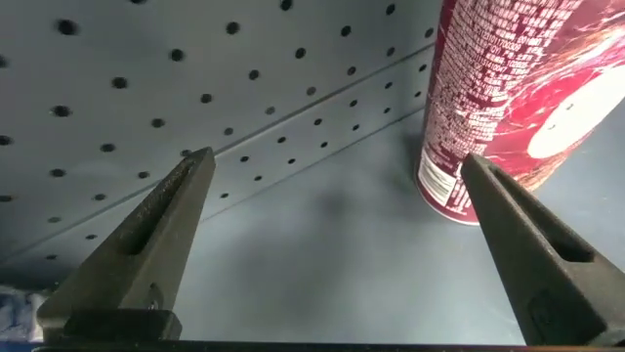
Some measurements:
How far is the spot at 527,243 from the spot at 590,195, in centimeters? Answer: roughly 13.9 centimeters
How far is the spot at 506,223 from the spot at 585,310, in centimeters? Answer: roughly 3.3 centimeters
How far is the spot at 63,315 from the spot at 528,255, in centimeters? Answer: roughly 11.2 centimeters
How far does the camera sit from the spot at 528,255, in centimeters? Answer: roughly 8.7 centimeters
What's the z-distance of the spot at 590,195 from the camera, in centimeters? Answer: roughly 18.2 centimeters
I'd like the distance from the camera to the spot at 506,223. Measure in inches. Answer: roughly 3.8 inches
